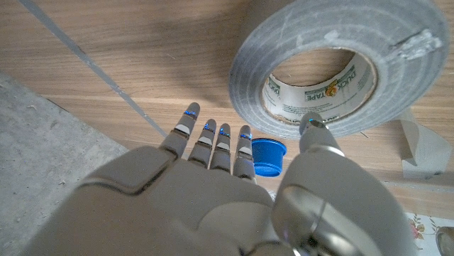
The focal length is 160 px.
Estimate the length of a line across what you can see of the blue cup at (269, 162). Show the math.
True span ≈ 7.6 cm
Opposite edges: (269, 139), (269, 176)
Apparent span = 176 - 139 = 37 px
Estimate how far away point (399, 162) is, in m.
0.28
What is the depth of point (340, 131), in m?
0.15
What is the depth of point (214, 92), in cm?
21.6
